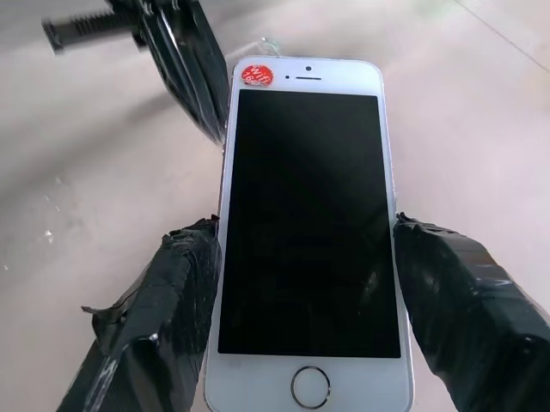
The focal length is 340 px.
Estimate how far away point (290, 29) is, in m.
0.239
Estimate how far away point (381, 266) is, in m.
0.095
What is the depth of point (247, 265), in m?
0.094
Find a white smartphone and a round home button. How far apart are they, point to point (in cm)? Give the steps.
White smartphone: pixel (310, 330), depth ≈ 8.9 cm
Round home button: pixel (310, 385), depth ≈ 8.4 cm
Offset across the image ≈ 1.2 cm
Depth offset = 8.9 − 8.4 = 0.5 cm
Straight-line distance = √(offset across the image² + depth offset²) = √(1.2² + 0.5²) = 1.3 cm
